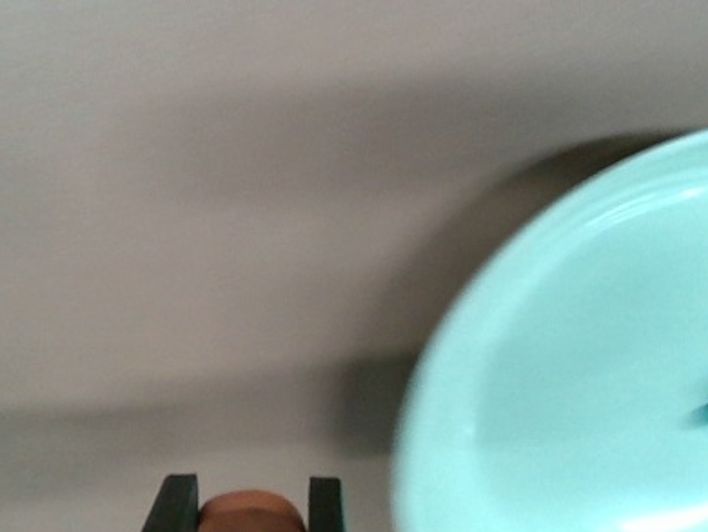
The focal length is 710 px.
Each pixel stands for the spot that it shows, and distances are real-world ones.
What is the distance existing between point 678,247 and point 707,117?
39mm

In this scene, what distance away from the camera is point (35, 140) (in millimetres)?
187

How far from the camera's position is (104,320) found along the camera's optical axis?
0.21 meters

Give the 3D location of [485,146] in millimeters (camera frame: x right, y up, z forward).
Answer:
(37, 34, 205)

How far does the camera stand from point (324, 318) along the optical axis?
0.709 feet

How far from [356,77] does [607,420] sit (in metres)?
0.14

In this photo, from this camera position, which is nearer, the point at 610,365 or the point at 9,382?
the point at 9,382

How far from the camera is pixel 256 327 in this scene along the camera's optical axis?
0.704ft

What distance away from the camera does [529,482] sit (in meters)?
0.24

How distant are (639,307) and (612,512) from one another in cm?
7.7

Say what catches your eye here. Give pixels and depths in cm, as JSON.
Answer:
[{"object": "green plate", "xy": [569, 371], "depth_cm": 22.8}]

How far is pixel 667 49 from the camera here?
0.667 ft

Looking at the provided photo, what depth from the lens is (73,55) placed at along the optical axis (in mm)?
181

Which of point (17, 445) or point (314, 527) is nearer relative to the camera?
point (314, 527)

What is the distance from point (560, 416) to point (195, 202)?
0.14 metres

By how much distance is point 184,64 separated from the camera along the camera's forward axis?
186 mm

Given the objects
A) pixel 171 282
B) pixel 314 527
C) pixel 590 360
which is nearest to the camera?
pixel 314 527

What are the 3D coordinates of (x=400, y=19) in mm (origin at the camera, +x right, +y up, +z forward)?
(12, 67, 190)
